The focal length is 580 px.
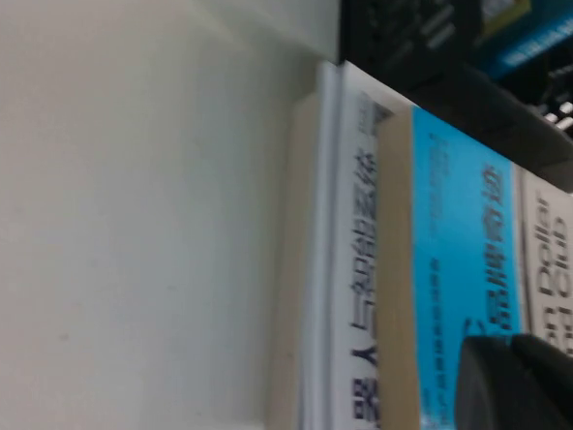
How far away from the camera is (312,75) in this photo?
39.6 cm

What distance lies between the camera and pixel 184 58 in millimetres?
331

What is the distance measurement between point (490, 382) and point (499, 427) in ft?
0.04

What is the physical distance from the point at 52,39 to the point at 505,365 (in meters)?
0.26

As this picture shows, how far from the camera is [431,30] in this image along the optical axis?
356 mm

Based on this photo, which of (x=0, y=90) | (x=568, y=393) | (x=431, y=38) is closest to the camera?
(x=568, y=393)

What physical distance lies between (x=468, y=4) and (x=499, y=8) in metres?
0.02

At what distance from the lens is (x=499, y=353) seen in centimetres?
10.0

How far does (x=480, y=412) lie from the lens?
0.10 meters

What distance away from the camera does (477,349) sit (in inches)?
4.08

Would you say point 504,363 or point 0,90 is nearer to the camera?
point 504,363

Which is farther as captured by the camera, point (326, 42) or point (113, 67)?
point (326, 42)

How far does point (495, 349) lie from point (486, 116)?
327 mm

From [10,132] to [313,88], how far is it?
0.663 ft

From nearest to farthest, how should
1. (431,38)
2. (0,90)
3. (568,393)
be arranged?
(568,393) → (0,90) → (431,38)

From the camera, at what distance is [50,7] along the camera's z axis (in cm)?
28.2

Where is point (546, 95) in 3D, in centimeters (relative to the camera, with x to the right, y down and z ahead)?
(19.6, -9.0, 45.1)

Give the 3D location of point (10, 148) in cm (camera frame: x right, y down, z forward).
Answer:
(-11.7, -2.8, 24.8)

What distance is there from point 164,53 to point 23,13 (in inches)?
2.91

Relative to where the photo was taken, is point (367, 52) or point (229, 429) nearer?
point (229, 429)

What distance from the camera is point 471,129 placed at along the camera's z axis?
1.367 ft

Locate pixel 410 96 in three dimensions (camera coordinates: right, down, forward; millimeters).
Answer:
(78, -75, 374)

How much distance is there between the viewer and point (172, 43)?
1.077 feet
